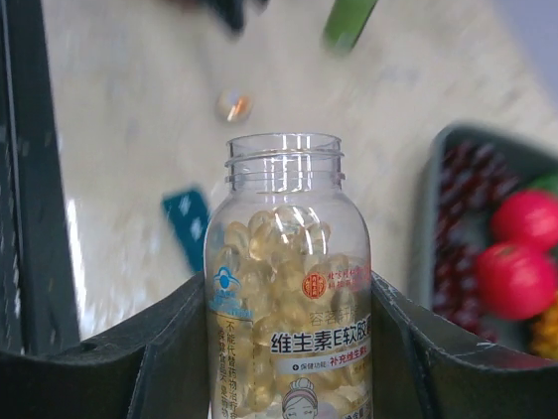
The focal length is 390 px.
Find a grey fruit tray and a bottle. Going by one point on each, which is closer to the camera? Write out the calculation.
Grey fruit tray: pixel (528, 161), depth ≈ 48.5 cm
Bottle: pixel (288, 247), depth ≈ 9.8 cm
Compare the depths: 9.8 < 48.5
Closer: bottle
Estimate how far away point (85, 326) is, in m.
0.329
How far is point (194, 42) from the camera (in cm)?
48.1
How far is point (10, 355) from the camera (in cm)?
4.1
